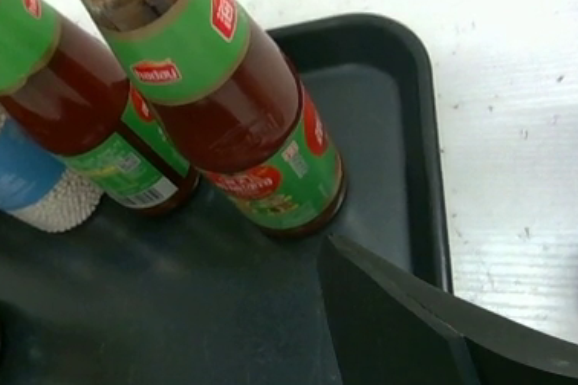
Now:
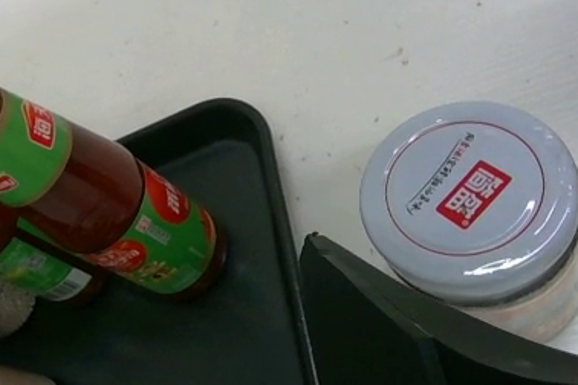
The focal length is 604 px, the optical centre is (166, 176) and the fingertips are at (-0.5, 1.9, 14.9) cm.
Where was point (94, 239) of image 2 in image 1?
[232, 158]
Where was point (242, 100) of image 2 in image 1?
[402, 22]
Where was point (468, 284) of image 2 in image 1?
out of view
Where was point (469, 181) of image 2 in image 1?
out of view
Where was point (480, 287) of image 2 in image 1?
out of view
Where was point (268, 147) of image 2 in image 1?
[427, 86]
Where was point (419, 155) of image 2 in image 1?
out of view
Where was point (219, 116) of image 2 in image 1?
[366, 36]
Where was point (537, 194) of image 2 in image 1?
out of view
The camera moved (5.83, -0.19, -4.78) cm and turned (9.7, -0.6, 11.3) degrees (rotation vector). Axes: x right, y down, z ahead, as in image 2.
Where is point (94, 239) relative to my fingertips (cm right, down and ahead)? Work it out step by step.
Match in image 1: (232, 158)
Lens distortion: small
With the camera's turn undone = (232, 158) rotated by (-9.7, 0.6, -11.3) degrees = (244, 247)
Disparity in x = 244 - 94 = 150 px
Pixels from centre = 244 - 166 = 78 px
Depth = (focal length * move right - pixels from centre * move ahead) / disparity = (604 * 5.83 - 78 * (-4.78)) / 150 = (3521.32 - (-372.84)) / 150 = 3894.16 / 150 = 26.0 cm
Right of the camera = (x - centre x) * depth / focal length = (94 - 166) * 26.0 / 604 = -3.1 cm
Down from the camera = (y - centre y) * depth / focal length = (239 - 176) * 26.0 / 604 = 2.7 cm
Offset = (right, down, depth) - fingertips = (-3.1, 2.7, 26.0) - (-0.5, 1.9, 14.9) = (-2.6, 0.8, 11.1) cm
Between the fingers? no
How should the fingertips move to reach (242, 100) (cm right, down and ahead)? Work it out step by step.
Match in image 1: (402, 22)
Lens distortion: small
With the camera's turn undone = (402, 22) rotated by (-9.7, 0.6, -11.3) degrees = (377, 84)
Disparity in x = 377 - 242 = 135 px
Pixels from centre = 377 - 166 = 211 px
Depth = (focal length * move right - pixels from centre * move ahead) / disparity = (604 * 5.83 - 211 * (-4.78)) / 135 = (3521.32 - (-1008.58)) / 135 = 4529.9 / 135 = 33.6 cm
Right of the camera = (x - centre x) * depth / focal length = (242 - 166) * 33.6 / 604 = 4.2 cm
Down from the camera = (y - centre y) * depth / focal length = (100 - 176) * 33.6 / 604 = -4.2 cm
Offset = (right, down, depth) - fingertips = (4.2, -4.2, 33.6) - (-0.5, 1.9, 14.9) = (4.7, -6.1, 18.7) cm
Between the fingers? no
